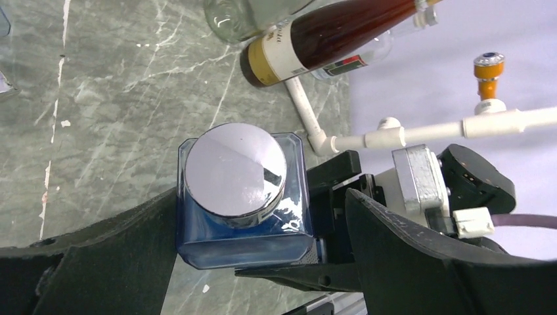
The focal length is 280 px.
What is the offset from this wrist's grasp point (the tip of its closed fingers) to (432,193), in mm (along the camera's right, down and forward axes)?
(102, 4, 26)

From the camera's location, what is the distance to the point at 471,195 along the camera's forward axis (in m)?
0.231

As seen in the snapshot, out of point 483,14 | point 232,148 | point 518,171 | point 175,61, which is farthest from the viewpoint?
point 483,14

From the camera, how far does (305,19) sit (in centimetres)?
36.8

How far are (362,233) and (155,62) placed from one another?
323 mm

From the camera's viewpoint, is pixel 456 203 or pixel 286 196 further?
pixel 456 203

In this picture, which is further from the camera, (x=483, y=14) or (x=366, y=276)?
(x=483, y=14)

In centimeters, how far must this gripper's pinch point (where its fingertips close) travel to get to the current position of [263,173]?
5.0

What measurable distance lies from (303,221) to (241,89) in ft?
1.160

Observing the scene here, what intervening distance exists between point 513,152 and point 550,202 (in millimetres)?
106

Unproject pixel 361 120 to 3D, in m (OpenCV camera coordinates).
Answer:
(0.226, -0.105, 0.762)

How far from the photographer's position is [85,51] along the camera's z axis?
28.2 centimetres

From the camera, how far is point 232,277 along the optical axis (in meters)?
0.390

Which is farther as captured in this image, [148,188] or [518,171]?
[518,171]

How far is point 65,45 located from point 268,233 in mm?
288

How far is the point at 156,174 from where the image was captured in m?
0.325

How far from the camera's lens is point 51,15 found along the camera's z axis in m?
0.264

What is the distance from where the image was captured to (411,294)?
0.074 m

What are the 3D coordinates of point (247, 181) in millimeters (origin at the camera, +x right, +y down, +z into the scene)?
(-10, 8, 99)

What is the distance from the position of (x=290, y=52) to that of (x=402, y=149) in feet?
0.806

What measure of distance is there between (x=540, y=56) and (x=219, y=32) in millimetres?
607

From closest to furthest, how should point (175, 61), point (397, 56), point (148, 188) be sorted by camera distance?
1. point (148, 188)
2. point (175, 61)
3. point (397, 56)

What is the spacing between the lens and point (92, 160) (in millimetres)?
277

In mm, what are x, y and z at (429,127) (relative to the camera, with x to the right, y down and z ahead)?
(237, -49, 438)

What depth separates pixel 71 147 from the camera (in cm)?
26.5

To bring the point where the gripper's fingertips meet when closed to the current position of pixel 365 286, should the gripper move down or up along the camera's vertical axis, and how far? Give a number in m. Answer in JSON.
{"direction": "down", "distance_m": 0.033}

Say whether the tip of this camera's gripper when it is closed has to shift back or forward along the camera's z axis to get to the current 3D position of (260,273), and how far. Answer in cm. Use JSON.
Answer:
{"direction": "forward", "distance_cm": 8.9}
